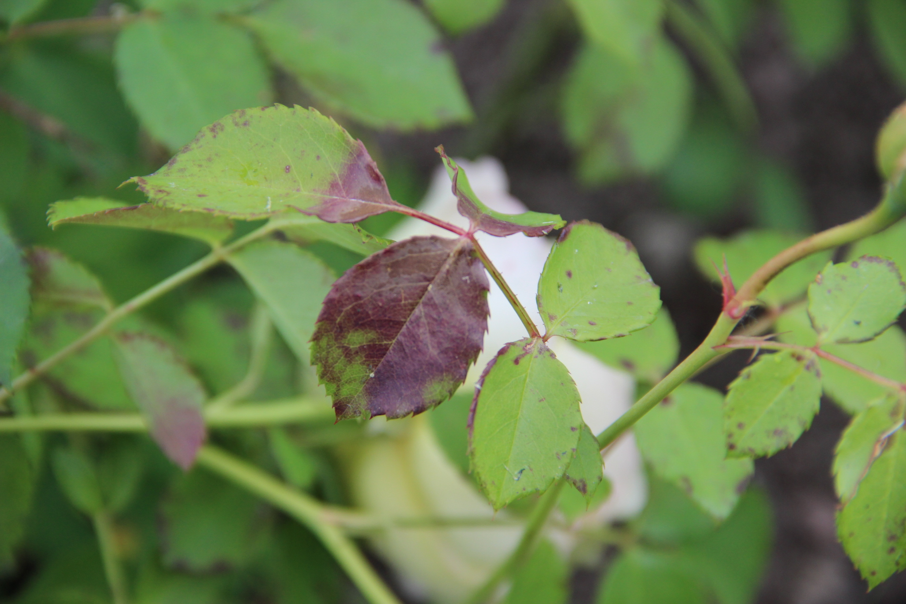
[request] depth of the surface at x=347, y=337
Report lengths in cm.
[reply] About 17.6 cm from the camera.
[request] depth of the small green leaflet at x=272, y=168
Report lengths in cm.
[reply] About 18.2 cm from the camera.
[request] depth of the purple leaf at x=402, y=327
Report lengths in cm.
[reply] About 17.7 cm from the camera.
